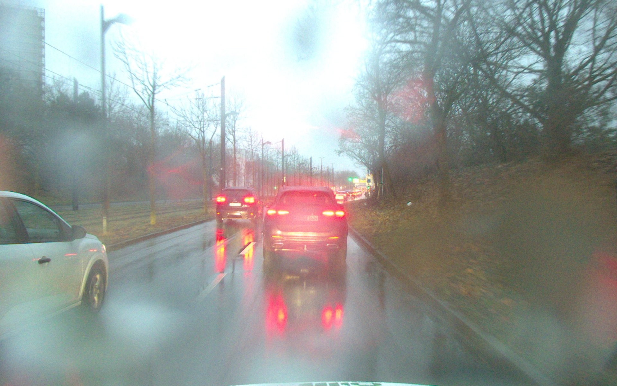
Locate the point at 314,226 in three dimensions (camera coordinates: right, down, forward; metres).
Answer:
(0.02, 0.70, 10.44)

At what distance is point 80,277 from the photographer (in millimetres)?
5640

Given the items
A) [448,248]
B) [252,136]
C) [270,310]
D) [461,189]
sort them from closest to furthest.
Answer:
[270,310] < [448,248] < [461,189] < [252,136]

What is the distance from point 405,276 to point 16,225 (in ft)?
20.1

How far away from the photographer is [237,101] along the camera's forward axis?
131 ft

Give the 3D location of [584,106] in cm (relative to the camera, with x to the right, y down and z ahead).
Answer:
(640, -186, 1224)

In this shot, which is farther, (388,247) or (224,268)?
(388,247)

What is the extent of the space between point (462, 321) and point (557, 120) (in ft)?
28.6

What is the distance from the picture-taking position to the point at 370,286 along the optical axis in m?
10.4

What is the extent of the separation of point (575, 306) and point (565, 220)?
11.4 feet

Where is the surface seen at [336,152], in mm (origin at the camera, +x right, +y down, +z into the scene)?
(459, -723, 10544)

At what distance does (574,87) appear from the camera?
1264 centimetres

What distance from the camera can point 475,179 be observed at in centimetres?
1792

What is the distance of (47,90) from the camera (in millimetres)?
29282

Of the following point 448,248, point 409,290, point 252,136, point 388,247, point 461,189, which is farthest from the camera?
point 252,136

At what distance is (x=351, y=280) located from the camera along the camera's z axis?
10.4 metres

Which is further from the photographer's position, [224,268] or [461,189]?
[461,189]

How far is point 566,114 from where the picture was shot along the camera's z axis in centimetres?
1260

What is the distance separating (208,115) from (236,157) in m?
10.7

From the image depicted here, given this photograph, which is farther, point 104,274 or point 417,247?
point 417,247

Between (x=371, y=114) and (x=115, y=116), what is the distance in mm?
22010

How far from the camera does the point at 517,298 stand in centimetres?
607

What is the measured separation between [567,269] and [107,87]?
3921cm
